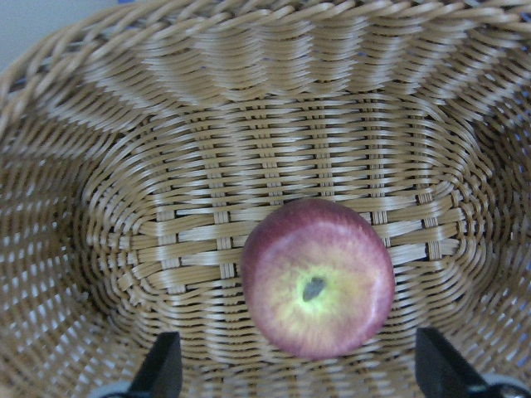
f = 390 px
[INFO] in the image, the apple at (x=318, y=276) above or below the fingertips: above
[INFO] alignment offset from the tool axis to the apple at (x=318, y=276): 0.011 m to the right, 0.022 m up
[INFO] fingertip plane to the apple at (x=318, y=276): 0.012 m
